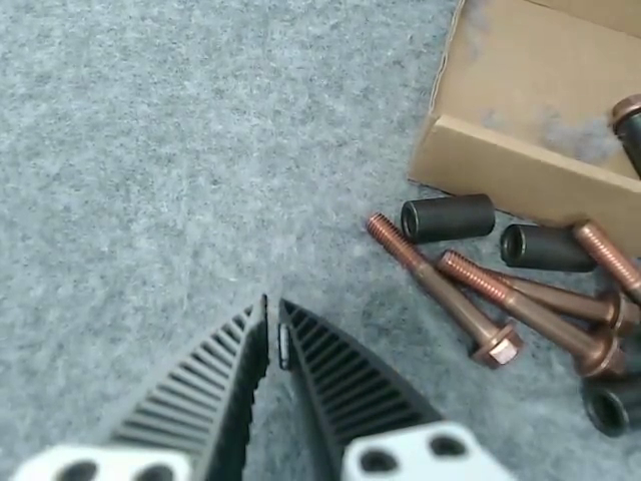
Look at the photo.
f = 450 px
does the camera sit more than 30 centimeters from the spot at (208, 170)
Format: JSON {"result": false}
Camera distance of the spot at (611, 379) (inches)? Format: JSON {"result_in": 6.3}
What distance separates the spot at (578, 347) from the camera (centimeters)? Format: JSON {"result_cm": 16.2}
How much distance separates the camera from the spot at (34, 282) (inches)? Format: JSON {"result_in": 6.7}
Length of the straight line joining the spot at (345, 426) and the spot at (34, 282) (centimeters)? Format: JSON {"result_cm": 14.3}
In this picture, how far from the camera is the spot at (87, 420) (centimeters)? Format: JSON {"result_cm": 15.0}
